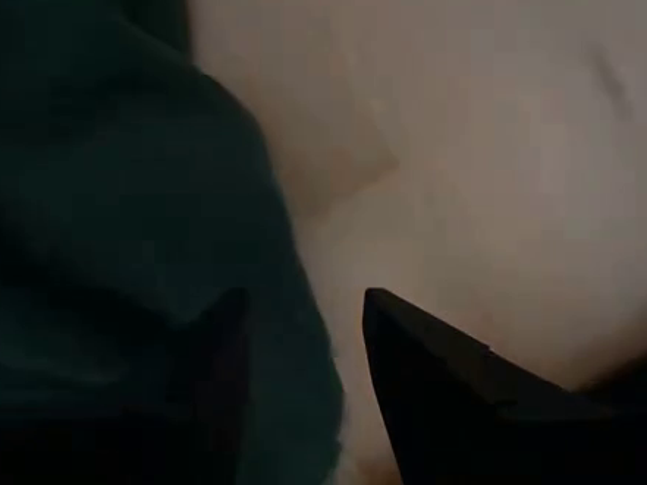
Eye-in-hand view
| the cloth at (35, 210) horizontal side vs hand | left |
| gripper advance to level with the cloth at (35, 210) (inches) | 1.3 |
